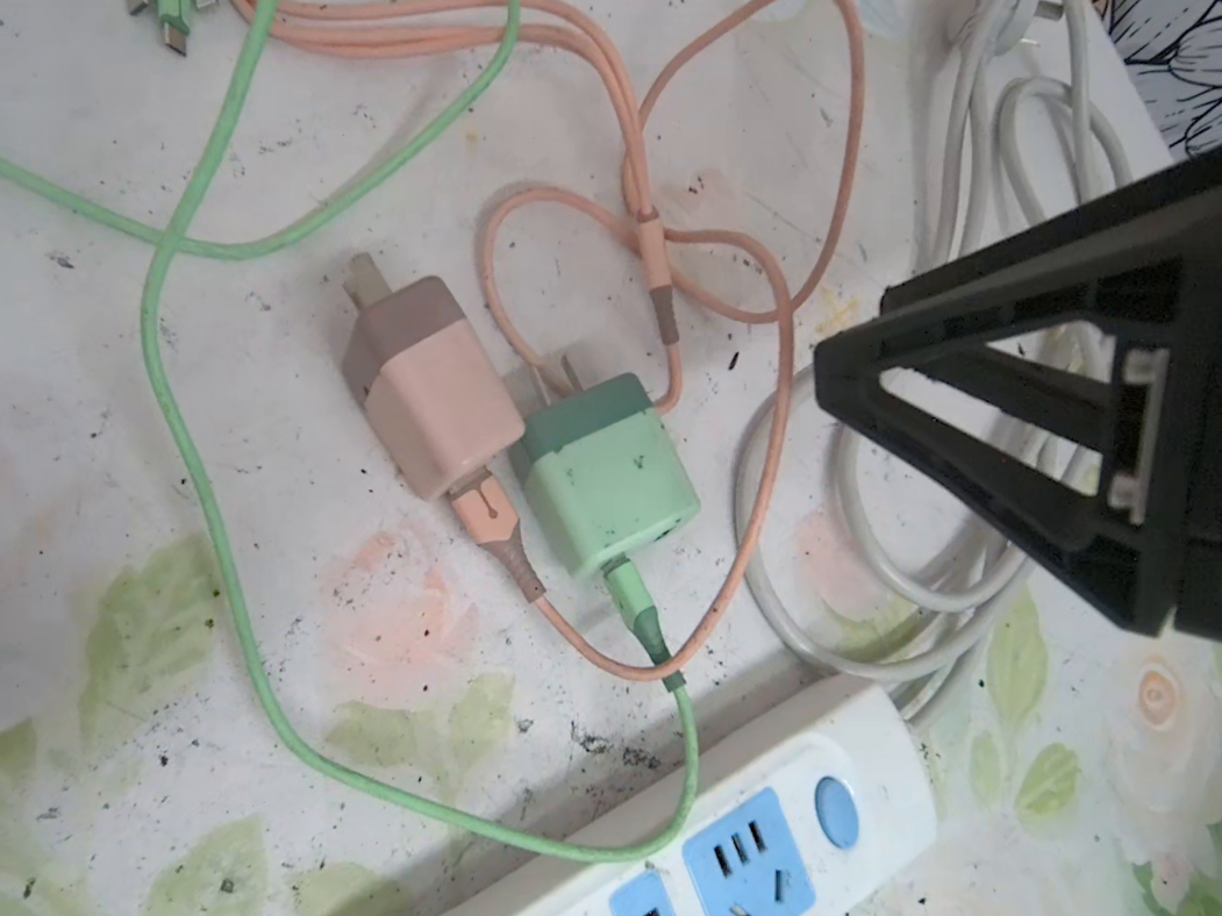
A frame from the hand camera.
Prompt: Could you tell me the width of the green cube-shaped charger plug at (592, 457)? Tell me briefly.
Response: Just about 4.5 centimetres.

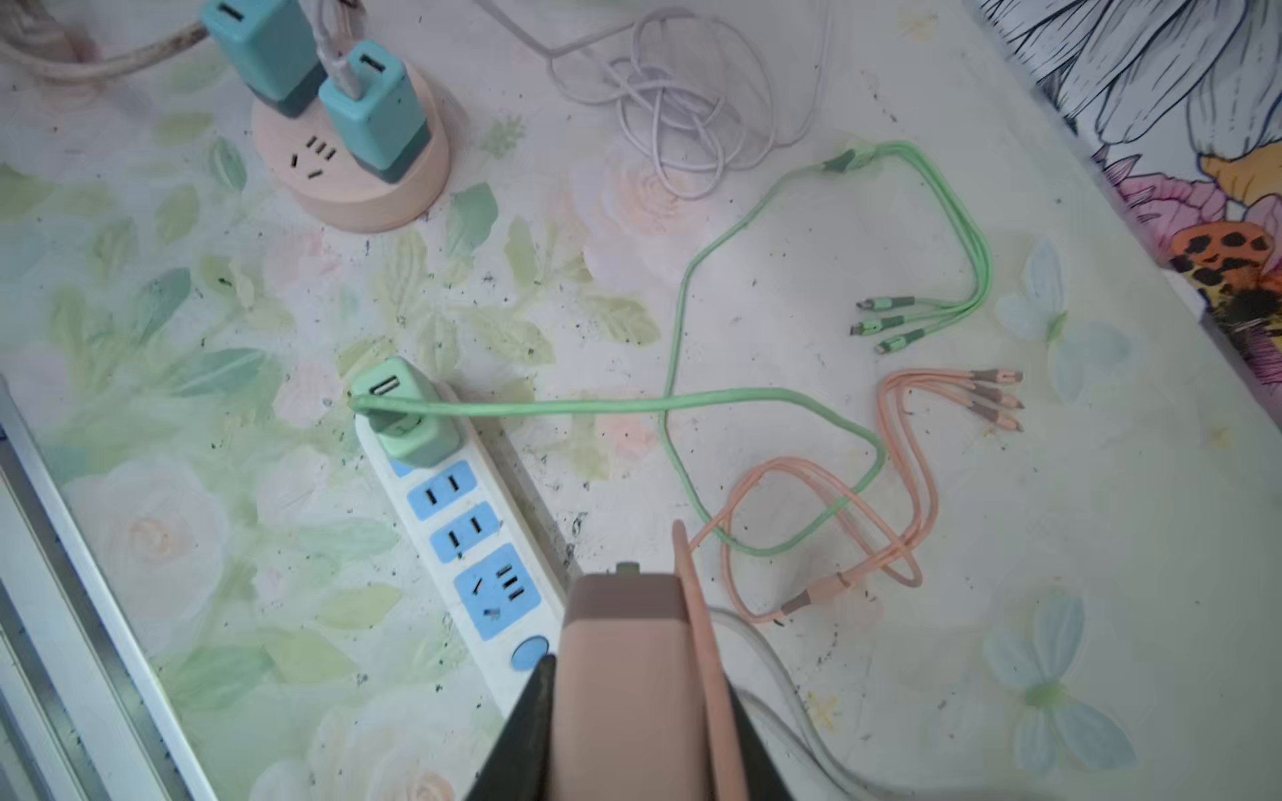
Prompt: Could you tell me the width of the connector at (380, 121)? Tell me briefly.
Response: Just about 4.3 centimetres.

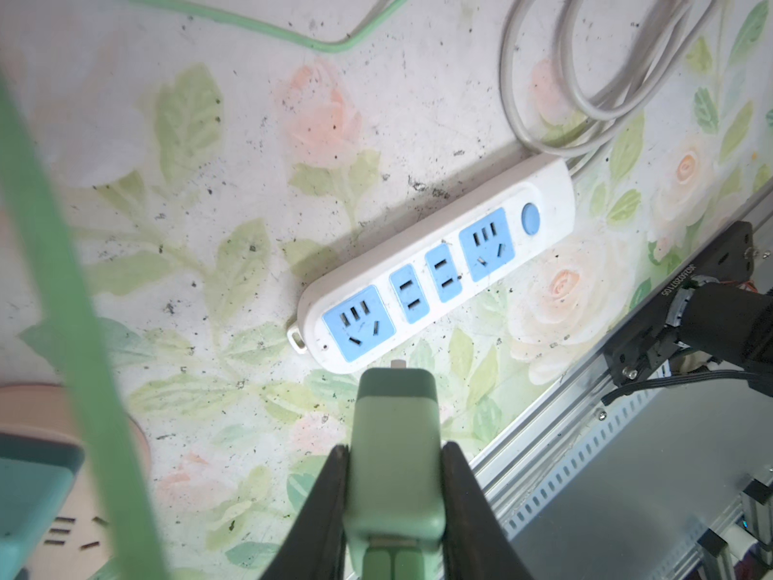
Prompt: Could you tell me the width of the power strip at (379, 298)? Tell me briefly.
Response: Just about 5.5 centimetres.

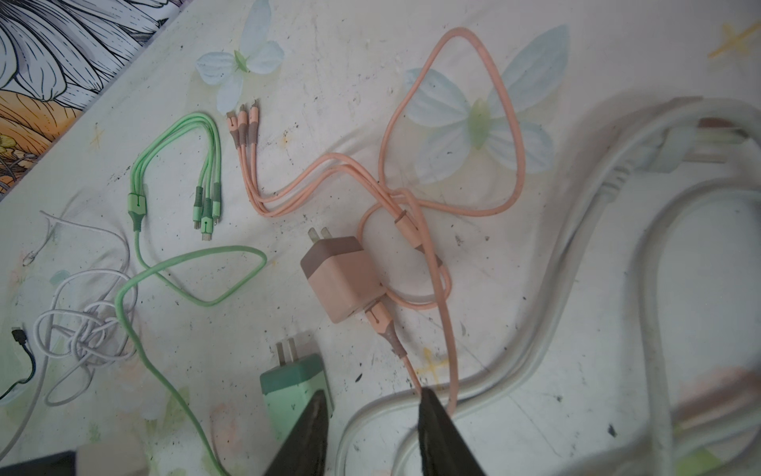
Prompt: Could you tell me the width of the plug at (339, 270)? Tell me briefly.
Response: Just about 4.5 centimetres.

